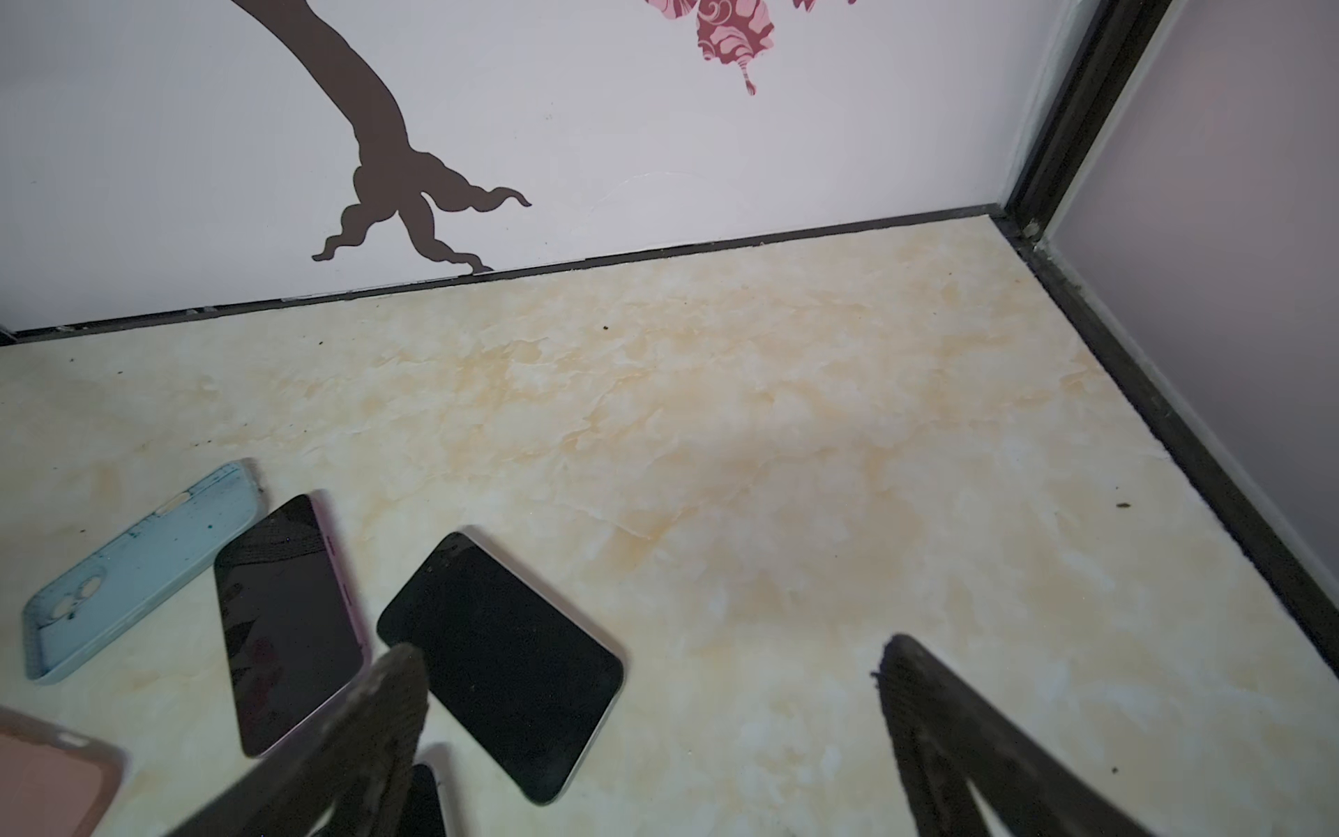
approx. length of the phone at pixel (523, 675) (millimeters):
144
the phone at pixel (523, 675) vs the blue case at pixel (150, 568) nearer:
phone
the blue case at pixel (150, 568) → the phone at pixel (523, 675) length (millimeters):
304
